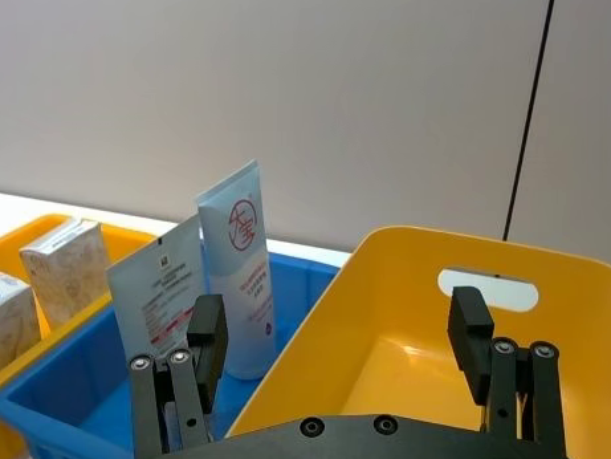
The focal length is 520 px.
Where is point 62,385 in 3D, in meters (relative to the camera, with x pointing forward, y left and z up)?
(0.376, 0.176, -0.113)

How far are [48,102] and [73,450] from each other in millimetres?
527

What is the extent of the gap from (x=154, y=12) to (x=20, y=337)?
1.217 ft

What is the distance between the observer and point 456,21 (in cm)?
47.8

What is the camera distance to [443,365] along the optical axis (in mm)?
454

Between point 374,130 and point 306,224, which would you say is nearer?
point 374,130

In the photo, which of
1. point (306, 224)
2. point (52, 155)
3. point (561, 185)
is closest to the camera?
point (561, 185)

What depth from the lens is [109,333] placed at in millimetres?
415

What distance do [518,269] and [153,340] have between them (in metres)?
0.279

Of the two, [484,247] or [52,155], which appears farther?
[52,155]

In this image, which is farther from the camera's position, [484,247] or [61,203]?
[61,203]

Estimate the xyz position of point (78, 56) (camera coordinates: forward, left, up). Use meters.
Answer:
(0.639, 0.273, 0.208)

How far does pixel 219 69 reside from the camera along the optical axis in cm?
58.4

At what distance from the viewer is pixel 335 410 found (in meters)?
0.401

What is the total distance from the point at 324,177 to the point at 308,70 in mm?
121

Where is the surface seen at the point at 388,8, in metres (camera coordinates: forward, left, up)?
(0.492, -0.078, 0.206)

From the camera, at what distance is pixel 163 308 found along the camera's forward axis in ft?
1.024

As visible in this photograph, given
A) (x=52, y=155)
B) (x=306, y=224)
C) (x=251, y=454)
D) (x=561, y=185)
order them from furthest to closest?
(x=52, y=155)
(x=306, y=224)
(x=561, y=185)
(x=251, y=454)

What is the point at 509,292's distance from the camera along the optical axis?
54.2 cm

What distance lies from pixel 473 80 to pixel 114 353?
40.6 centimetres

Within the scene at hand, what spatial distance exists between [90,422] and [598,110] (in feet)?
1.677

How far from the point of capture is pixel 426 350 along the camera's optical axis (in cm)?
46.8

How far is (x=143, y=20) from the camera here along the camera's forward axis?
0.587 meters
